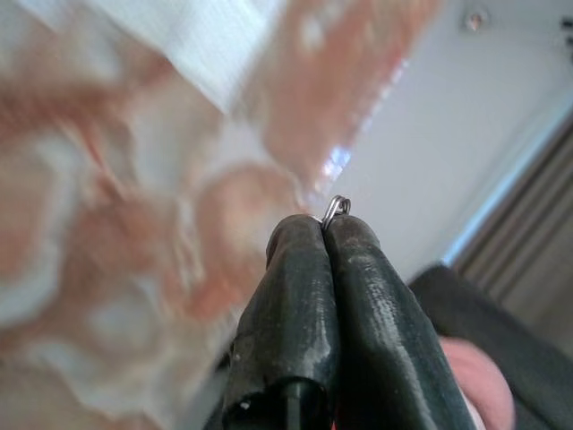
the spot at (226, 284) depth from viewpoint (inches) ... 9
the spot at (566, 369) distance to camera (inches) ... 34
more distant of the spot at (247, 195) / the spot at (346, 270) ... spot at (247, 195)
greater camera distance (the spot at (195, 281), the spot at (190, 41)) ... spot at (195, 281)
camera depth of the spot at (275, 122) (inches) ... 7
